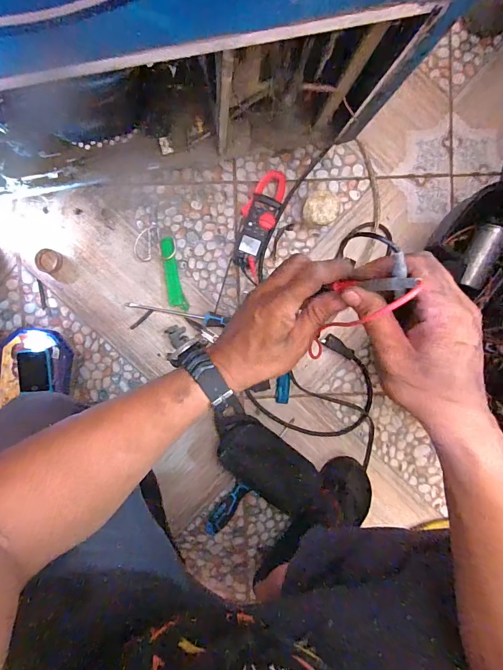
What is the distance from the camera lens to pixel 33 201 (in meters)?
0.59

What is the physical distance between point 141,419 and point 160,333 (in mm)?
370

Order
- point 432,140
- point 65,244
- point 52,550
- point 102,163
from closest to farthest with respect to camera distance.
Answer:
point 52,550 → point 102,163 → point 65,244 → point 432,140

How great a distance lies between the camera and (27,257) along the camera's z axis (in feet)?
1.99

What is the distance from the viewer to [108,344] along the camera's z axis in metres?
0.64

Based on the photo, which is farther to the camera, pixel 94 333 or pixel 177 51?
pixel 94 333

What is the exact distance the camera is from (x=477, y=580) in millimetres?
279

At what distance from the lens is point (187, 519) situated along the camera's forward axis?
67.7 centimetres

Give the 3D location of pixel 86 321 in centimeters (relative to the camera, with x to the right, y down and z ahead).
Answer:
(-31.0, -2.5, 63.3)

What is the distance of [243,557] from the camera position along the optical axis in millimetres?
694

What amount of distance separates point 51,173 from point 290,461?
25.17 inches

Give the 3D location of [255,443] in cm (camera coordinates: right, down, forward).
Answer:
(0.3, 20.3, 68.3)

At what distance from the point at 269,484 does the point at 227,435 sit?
0.12 meters

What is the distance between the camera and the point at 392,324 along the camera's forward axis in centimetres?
28.0

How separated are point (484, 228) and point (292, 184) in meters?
0.32

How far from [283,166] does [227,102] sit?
0.911 feet

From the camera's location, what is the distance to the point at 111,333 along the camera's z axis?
2.106 feet

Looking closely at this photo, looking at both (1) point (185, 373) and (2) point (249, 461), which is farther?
(2) point (249, 461)

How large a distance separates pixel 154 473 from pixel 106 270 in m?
0.39

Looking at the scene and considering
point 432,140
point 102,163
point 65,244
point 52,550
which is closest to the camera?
point 52,550

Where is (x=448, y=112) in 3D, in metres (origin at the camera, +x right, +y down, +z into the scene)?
(0.356, -0.410, 0.676)

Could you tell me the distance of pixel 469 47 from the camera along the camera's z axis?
2.199 feet

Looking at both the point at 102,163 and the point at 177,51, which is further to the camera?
the point at 102,163
